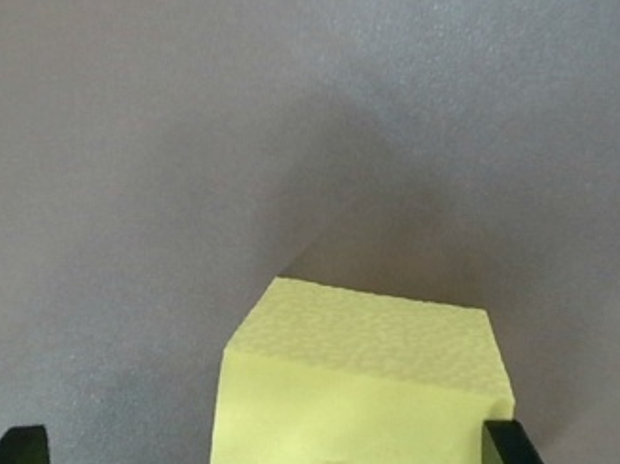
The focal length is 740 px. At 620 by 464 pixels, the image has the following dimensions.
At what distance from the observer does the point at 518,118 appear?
0.20m

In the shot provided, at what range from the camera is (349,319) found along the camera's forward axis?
185 mm

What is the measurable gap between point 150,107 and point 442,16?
3.38 inches

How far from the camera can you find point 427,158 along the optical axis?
0.658ft

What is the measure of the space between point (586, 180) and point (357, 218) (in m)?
0.06

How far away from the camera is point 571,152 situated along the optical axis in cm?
19.5

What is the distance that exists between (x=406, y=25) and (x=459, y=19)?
1.4 centimetres

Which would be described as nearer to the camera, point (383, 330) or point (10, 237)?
point (383, 330)

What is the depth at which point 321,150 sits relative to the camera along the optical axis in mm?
204

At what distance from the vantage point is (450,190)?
201 millimetres

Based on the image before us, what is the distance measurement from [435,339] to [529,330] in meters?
0.04

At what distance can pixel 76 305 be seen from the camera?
0.728ft

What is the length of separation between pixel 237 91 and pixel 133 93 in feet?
0.10

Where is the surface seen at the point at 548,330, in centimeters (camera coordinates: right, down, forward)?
(6.6, 2.7, 20.4)

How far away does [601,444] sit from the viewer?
20.8 centimetres

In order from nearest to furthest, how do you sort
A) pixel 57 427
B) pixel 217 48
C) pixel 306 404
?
pixel 306 404, pixel 217 48, pixel 57 427

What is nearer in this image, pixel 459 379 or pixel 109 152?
pixel 459 379

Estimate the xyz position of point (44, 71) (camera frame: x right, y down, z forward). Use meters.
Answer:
(-0.077, -0.047, 0.211)

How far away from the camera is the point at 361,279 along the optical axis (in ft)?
0.69

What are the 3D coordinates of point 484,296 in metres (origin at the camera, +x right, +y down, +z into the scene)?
(0.048, 0.018, 0.205)

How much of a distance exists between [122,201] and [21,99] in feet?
0.14

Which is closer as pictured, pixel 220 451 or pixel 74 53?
pixel 220 451

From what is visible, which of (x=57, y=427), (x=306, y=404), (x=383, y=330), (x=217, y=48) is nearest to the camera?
(x=306, y=404)
